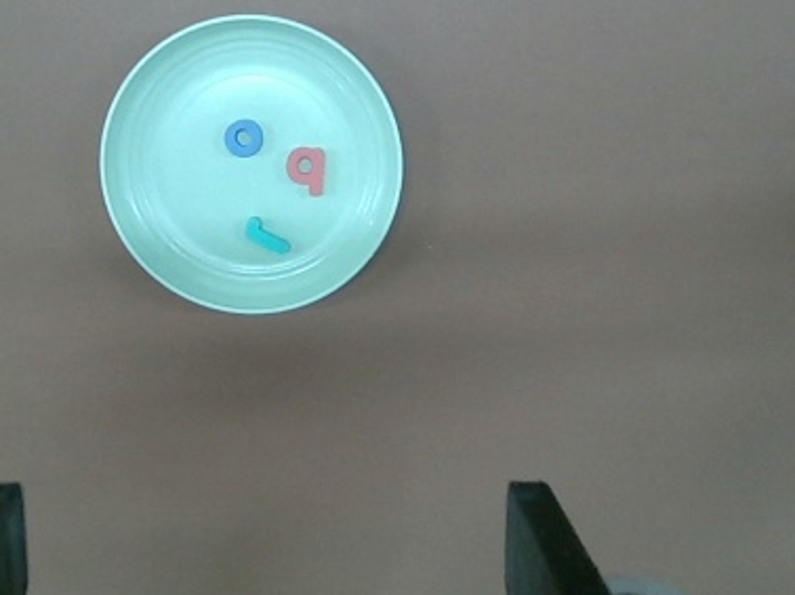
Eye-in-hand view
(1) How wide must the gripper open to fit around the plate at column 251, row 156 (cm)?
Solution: roughly 19.6 centimeters
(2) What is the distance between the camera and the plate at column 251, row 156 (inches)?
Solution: Somewhere near 21.6 inches.
